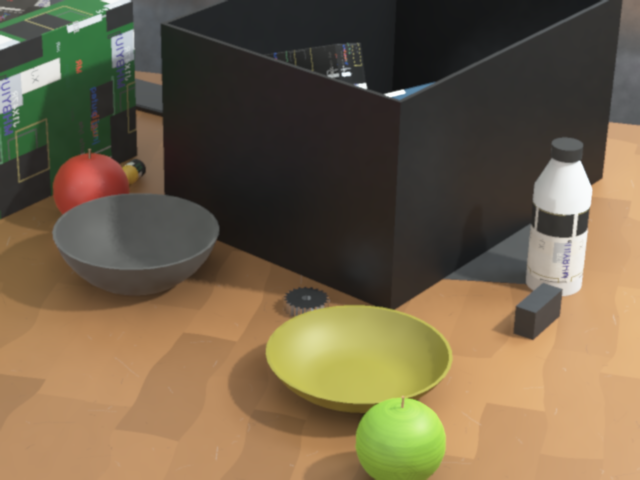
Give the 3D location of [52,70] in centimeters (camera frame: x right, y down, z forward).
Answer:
(-28.2, -17.8, 176.5)

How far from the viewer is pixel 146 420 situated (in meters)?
1.445

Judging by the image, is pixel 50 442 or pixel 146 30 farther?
pixel 146 30

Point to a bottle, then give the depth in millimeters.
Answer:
(560, 220), 1614 millimeters

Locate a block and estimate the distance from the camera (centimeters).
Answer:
(537,311), 156.7 centimeters

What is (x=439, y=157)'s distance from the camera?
1.599m

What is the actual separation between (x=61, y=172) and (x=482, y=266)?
0.445 metres

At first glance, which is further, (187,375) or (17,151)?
(17,151)

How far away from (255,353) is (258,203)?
196mm

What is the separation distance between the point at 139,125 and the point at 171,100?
0.293m

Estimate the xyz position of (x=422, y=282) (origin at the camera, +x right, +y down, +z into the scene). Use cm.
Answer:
(10.1, 4.2, 164.8)

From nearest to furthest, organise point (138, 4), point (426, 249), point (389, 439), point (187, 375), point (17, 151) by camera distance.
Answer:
1. point (389, 439)
2. point (187, 375)
3. point (426, 249)
4. point (17, 151)
5. point (138, 4)

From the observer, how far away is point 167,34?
167.9 centimetres

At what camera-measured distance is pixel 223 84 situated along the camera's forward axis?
165.3cm

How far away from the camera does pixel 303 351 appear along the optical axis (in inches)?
60.10

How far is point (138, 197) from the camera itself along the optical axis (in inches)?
67.43

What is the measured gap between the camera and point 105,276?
158.4cm

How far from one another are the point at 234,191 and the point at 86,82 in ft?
0.772

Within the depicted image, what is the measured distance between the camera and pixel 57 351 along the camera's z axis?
154.1 centimetres
